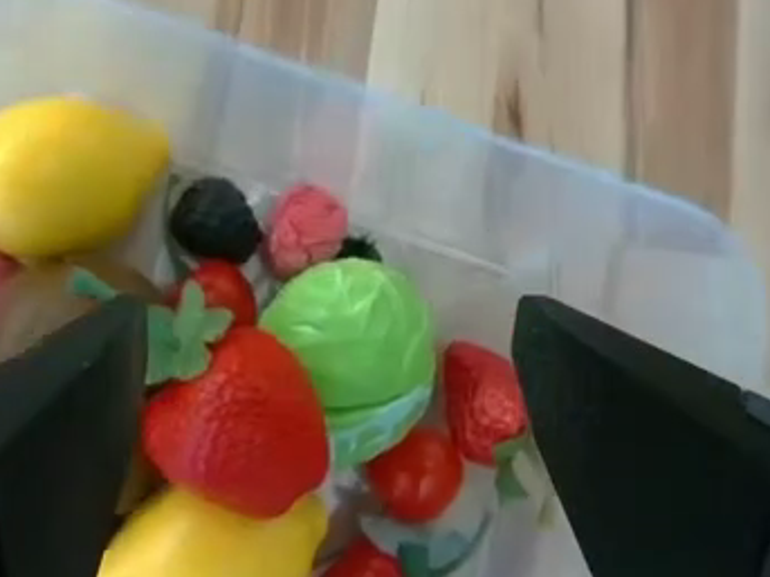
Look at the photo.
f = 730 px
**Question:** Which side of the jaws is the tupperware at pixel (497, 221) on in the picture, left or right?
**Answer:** Right.

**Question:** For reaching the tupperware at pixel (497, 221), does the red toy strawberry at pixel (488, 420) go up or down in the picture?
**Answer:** Up.

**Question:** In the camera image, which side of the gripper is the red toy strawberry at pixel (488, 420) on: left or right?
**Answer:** Right.

